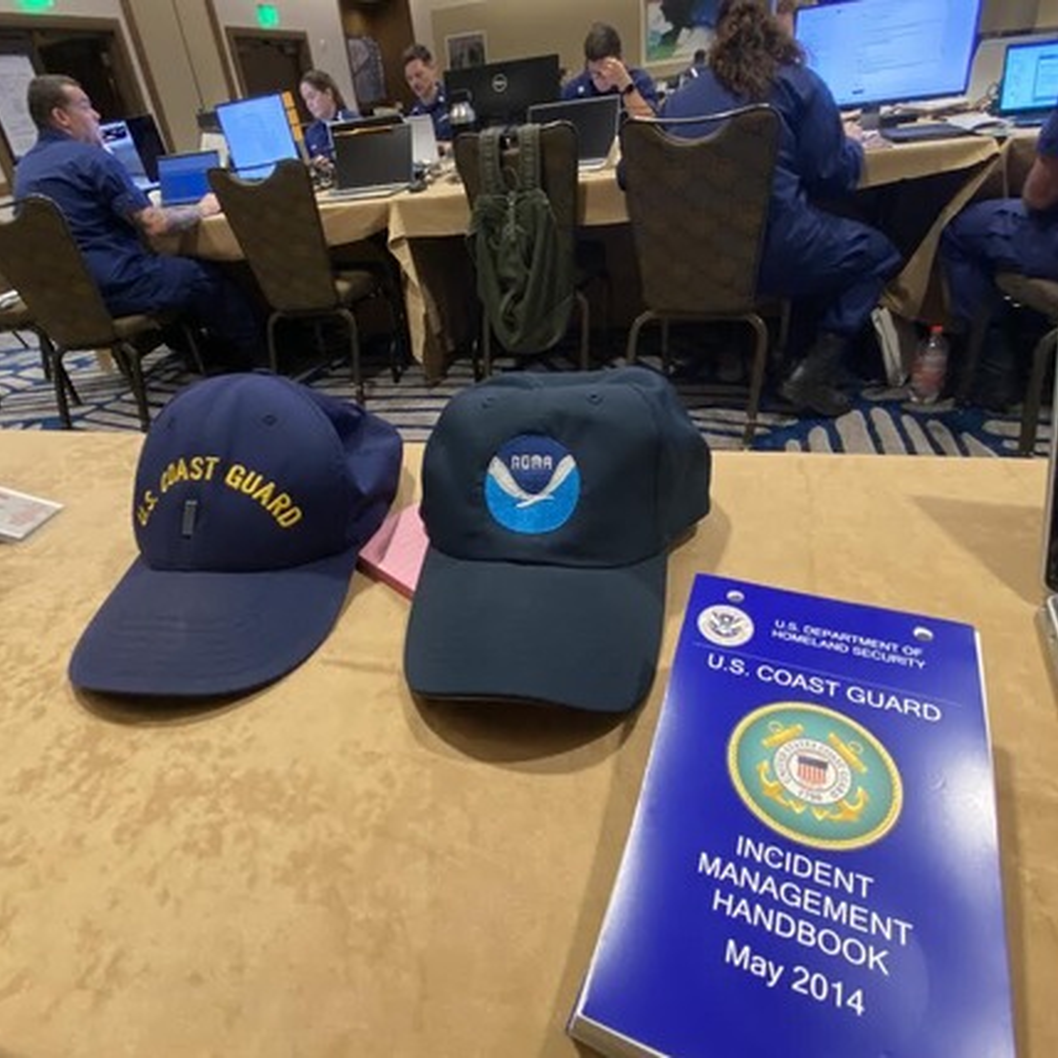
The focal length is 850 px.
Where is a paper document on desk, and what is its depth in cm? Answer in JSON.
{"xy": [1, 510], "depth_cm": 99.9}
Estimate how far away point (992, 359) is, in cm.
204.9
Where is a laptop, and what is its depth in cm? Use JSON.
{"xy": [1036, 77], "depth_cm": 227.2}
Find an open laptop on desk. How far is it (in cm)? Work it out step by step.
Location: (587, 124)
Edge pixels: (537, 105), (614, 139)
Apparent span = √((614 − 537)² + (139 − 105)²) = 84 px
True span ≈ 25.1 cm
Depth = focal length × true span ÷ apparent span = 850 × 25.1 ÷ 84 = 254.0 cm
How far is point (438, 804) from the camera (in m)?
0.713
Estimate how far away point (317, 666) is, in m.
0.804
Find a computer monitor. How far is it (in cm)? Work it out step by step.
Location: (505, 87)
Edge pixels: (446, 95), (559, 77)
Apparent span = √((559 − 446)² + (95 − 77)²) = 114 px
True span ≈ 40.6 cm
Depth = focal length × true span ÷ apparent span = 850 × 40.6 ÷ 114 = 302.7 cm
